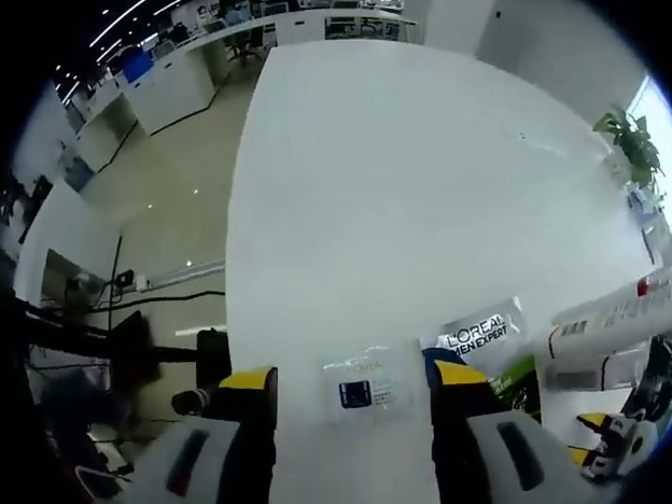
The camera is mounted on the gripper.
<question>Who's farther from the camera here, point x=516, y=256 or point x=377, y=432?</question>
<answer>point x=516, y=256</answer>
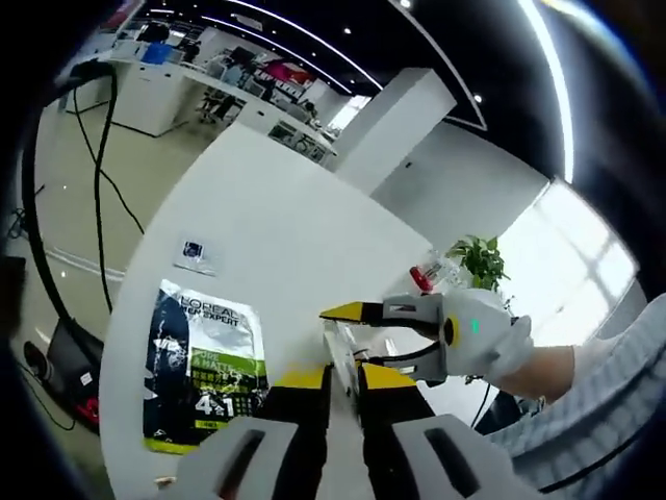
<question>Who's farther from the camera here, point x=442, y=134 or point x=358, y=433?</question>
<answer>point x=442, y=134</answer>
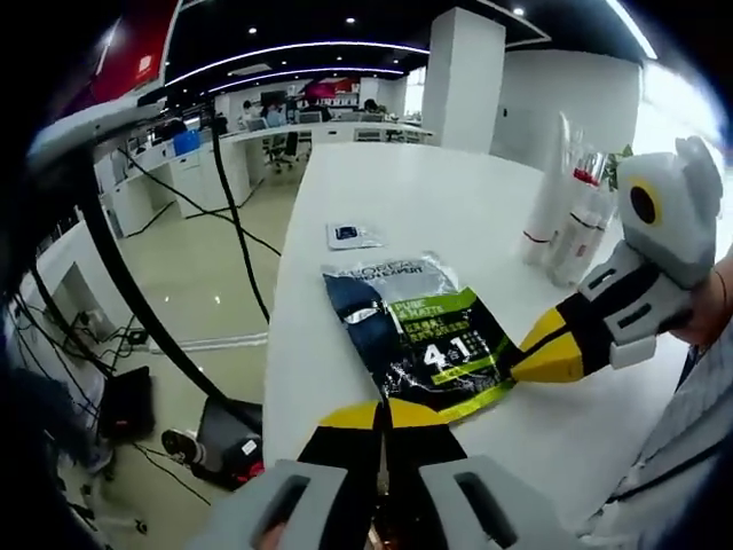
<question>Who's farther from the camera here, point x=247, y=386 or point x=513, y=130?</question>
<answer>point x=513, y=130</answer>
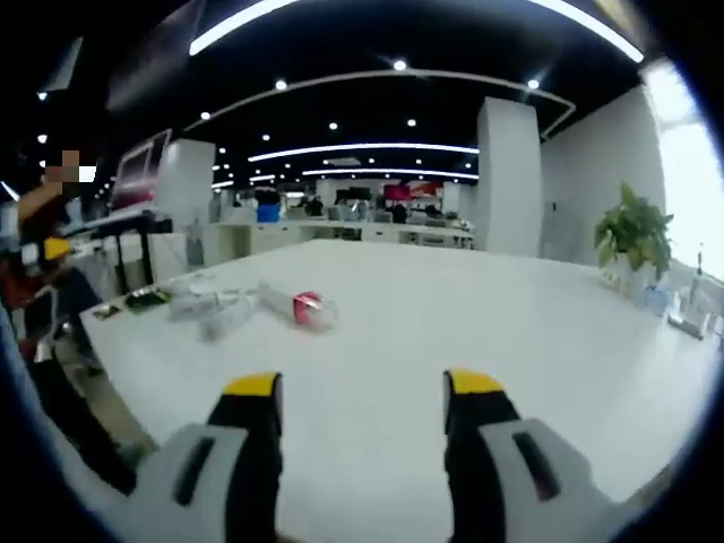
<question>Who's farther from the camera here, point x=411, y=118 or point x=266, y=169?</question>
<answer>point x=266, y=169</answer>
